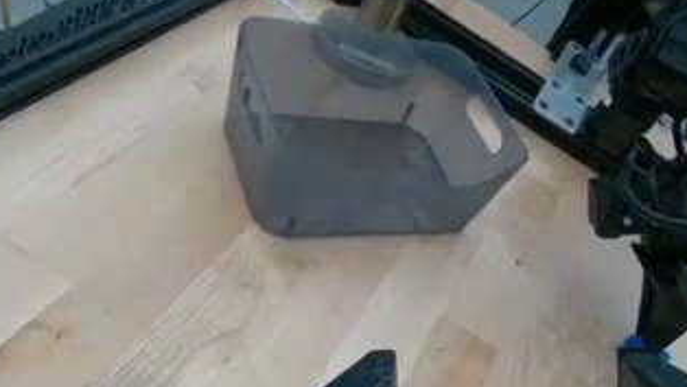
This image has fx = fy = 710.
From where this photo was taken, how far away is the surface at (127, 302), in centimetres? approx. 41.2 centimetres
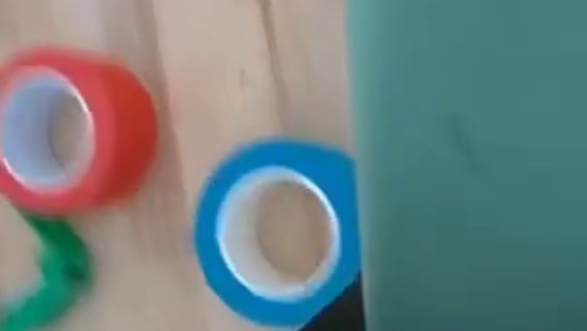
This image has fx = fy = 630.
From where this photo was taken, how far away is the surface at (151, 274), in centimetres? approx. 25.5 centimetres
